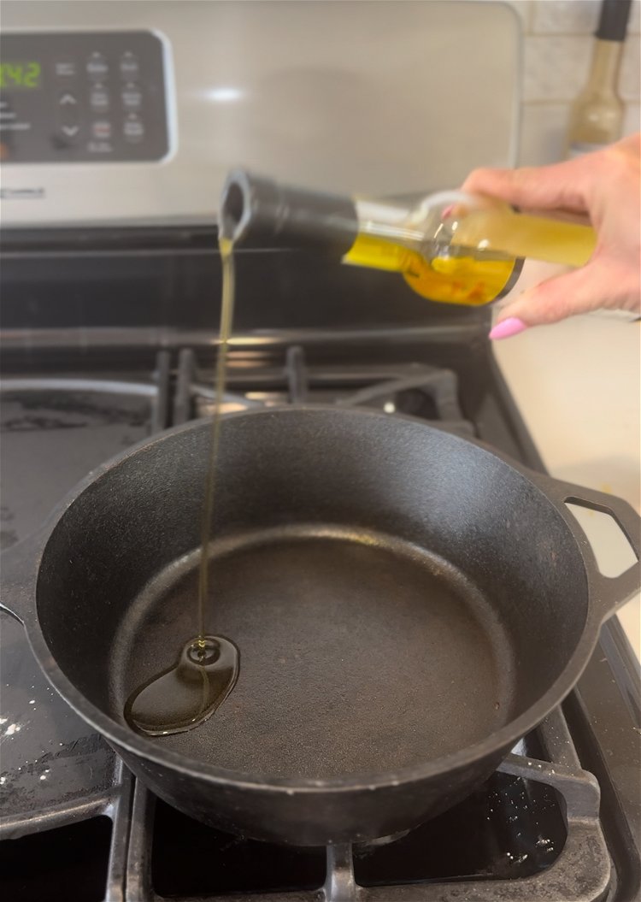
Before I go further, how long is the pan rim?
9.2 inches.

